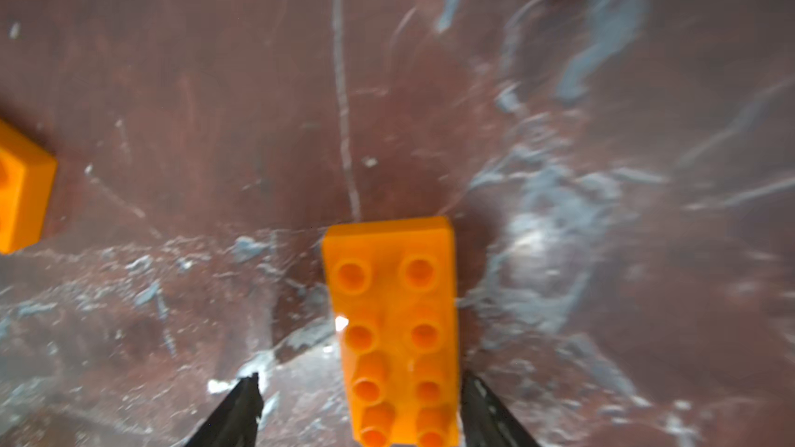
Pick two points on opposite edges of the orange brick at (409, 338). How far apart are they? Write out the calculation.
True size ≈ 3.0 cm
Endpoints: (339, 344), (458, 334)
Size in the image = sqrt((458 - 339)^2 + (344 - 334)^2) = 119 px
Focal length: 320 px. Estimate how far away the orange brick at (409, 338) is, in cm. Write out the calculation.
Distance from the camera = focal length * true size / size in the image = 320 * 3.0 / 119 = 8.1 cm
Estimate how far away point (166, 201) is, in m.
0.09
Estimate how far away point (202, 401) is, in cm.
11.7
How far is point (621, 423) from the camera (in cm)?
9.3
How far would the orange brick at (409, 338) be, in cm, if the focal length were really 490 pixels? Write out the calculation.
Distance from the camera = focal length * true size / size in the image = 490 * 3.0 / 119 = 12.4 cm
